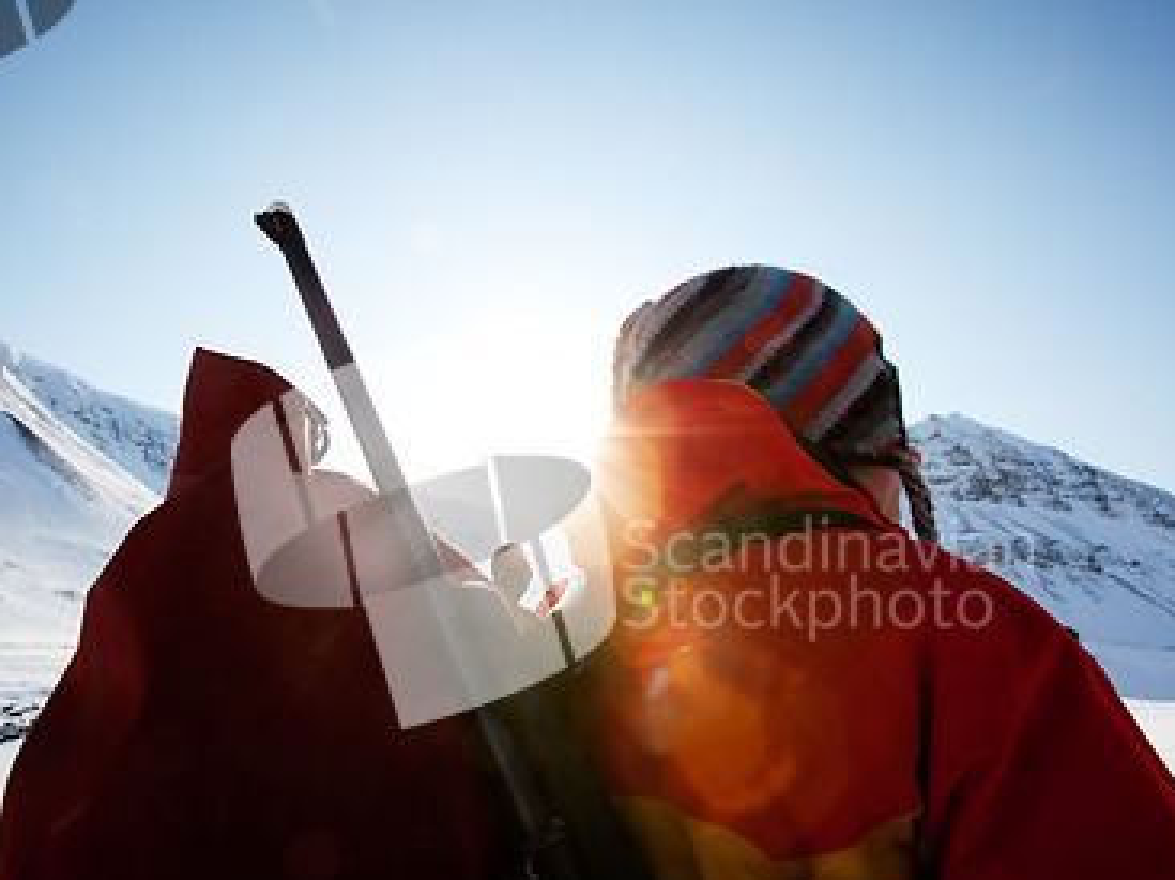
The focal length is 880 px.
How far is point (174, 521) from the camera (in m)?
0.58
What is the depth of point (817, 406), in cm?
76.1
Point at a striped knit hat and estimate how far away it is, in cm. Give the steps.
Position in the image: (781, 364)
Endpoints: (650, 303), (916, 454)
Apparent span = √((916 − 650)² + (454 − 303)²) = 306 px
True span ≈ 27.2 cm
Distance from the camera = focal length × true span ÷ apparent span = 880 × 27.2 ÷ 306 = 78.2 cm
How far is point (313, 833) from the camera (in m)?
0.53
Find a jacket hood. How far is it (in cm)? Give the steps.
Position in the image: (704, 464)
Endpoints: (598, 460), (871, 505)
Apparent span = √((871 − 598)² + (505 − 460)²) = 277 px
True span ≈ 21.1 cm
Distance from the camera = focal length × true span ÷ apparent span = 880 × 21.1 ÷ 277 = 67.0 cm
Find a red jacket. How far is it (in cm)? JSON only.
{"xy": [894, 782], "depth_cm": 56.9}
